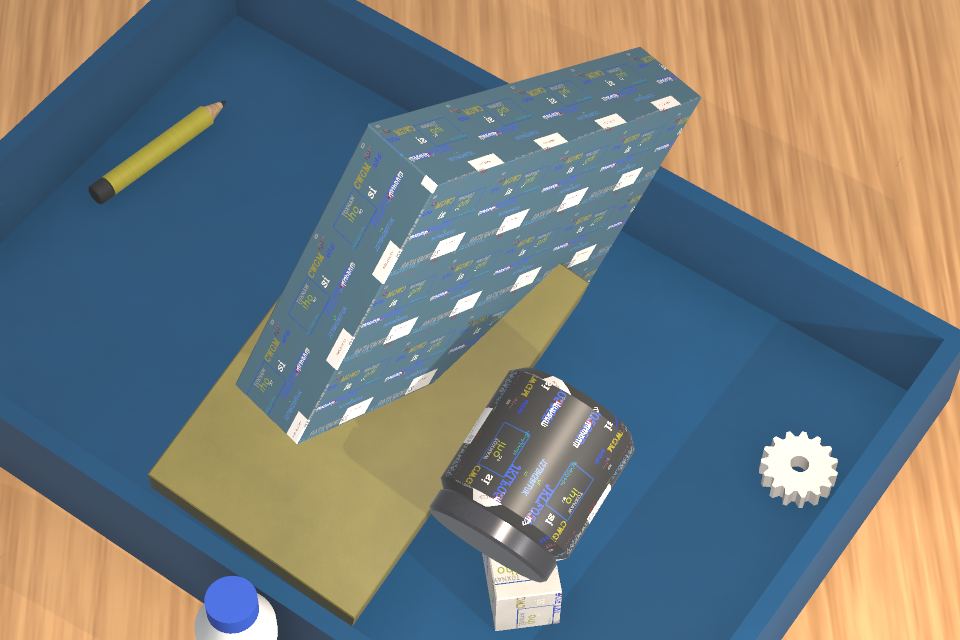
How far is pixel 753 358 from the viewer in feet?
4.855

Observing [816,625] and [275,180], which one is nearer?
[816,625]

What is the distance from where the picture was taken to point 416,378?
133.0 cm

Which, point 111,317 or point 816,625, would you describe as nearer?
point 816,625

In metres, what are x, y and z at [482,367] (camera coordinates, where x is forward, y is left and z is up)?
(1.363, -0.002, -0.029)

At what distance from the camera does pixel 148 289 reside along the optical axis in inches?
59.31

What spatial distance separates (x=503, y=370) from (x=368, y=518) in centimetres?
12.3

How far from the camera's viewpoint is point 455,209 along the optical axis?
119.5 centimetres

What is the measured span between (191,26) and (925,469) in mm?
602

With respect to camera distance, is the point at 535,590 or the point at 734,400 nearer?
the point at 535,590

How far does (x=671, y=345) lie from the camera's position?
148.5 cm

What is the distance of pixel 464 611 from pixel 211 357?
25.0 cm

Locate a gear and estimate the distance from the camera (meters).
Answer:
(793,480), 1.412 meters

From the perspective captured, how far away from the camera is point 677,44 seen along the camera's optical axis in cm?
163.9

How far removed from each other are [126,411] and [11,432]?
0.329 ft

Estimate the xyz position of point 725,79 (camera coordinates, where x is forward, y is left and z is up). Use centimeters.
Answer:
(162.1, -17.8, 17.4)

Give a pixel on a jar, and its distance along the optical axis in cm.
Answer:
[532,473], 127.3 cm

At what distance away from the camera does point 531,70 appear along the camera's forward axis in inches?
63.92

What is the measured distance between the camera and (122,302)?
1500 millimetres
